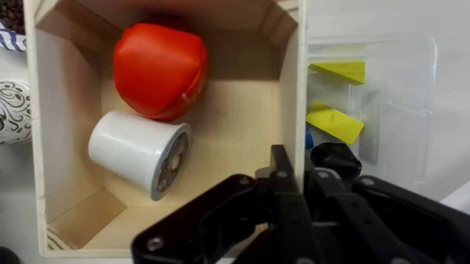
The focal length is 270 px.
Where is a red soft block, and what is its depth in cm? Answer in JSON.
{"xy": [157, 70], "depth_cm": 14.3}
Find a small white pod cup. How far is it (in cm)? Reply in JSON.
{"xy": [128, 145], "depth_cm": 15.2}
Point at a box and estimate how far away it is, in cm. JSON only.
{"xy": [239, 114], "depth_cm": 19.2}
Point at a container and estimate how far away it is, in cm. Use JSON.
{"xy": [427, 95], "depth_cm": 33.6}
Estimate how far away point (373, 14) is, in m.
0.319
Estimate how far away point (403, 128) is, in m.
0.346
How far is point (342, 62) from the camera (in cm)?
30.4
